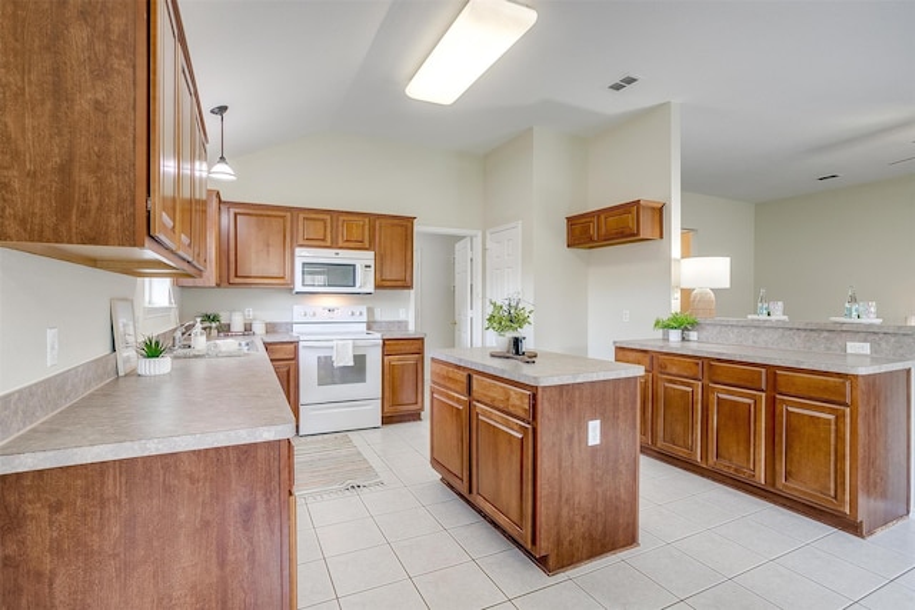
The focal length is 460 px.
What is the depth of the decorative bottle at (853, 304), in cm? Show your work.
Edges: (852, 286), (852, 319)
True size ≈ 23.0 cm
Size in the image = 319 - 286 = 33 px
Depth = focal length · true size / size in the image = 460 · 23.0 / 33 = 320.6 cm
